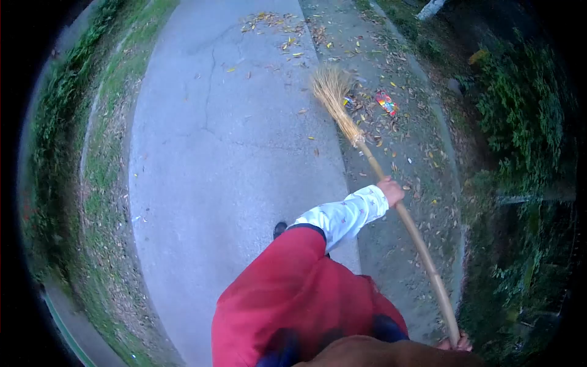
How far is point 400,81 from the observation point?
1548mm

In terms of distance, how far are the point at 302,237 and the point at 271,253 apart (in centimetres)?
6.1

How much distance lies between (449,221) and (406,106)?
120.4 centimetres

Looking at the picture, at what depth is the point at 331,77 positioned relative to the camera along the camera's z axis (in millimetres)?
1148

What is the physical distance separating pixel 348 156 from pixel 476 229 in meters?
1.689

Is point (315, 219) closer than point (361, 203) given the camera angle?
Yes

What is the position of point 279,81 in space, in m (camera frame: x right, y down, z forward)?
(-0.212, -0.904, 1.428)

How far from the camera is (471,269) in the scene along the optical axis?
49.32 inches

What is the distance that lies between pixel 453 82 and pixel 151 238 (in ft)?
12.308

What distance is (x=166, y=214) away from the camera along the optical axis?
1211mm

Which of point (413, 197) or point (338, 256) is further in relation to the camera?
point (413, 197)

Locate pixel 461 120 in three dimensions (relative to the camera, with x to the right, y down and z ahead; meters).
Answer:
(1.832, -0.772, 1.506)

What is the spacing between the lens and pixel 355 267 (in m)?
1.348

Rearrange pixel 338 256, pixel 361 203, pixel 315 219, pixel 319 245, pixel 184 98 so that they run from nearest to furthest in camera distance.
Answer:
pixel 319 245, pixel 315 219, pixel 361 203, pixel 338 256, pixel 184 98

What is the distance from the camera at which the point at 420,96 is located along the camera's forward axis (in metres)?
1.536

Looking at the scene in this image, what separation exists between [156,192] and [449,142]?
110.80 inches

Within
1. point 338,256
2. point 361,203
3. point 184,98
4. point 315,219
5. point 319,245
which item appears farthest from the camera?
point 184,98

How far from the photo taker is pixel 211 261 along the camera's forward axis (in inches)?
49.50

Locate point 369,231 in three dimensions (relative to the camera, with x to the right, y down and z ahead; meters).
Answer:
(0.517, 0.345, 1.387)

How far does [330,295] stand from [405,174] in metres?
1.496

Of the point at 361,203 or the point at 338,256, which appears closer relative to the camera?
the point at 361,203

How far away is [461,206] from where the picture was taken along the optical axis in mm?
1427

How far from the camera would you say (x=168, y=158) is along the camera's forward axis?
128.7 centimetres
